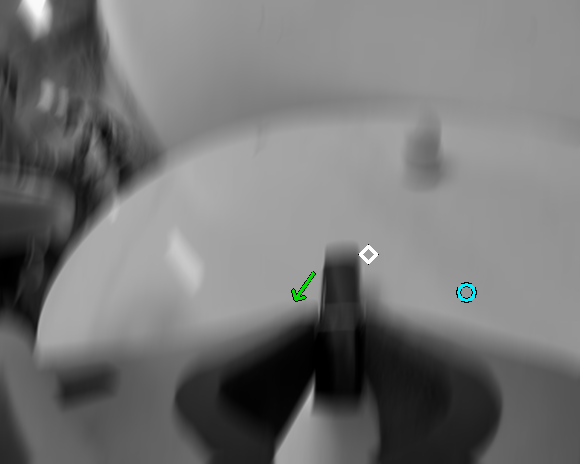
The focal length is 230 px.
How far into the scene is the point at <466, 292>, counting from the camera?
4.3 inches from the camera.

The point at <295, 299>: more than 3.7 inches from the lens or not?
Yes

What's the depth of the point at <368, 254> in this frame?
6.1 inches from the camera.

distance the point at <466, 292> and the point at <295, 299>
4.2 inches

